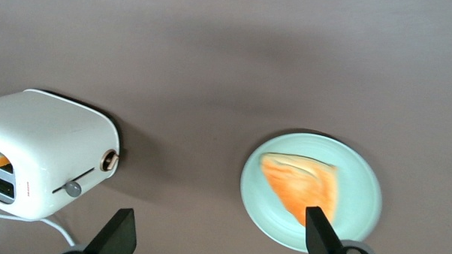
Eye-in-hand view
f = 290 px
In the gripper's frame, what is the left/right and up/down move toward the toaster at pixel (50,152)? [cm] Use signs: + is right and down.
[-25.4, 4.0]
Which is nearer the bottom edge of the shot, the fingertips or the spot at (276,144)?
the fingertips
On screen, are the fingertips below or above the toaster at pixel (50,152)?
below
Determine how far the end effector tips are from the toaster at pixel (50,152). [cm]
34.8
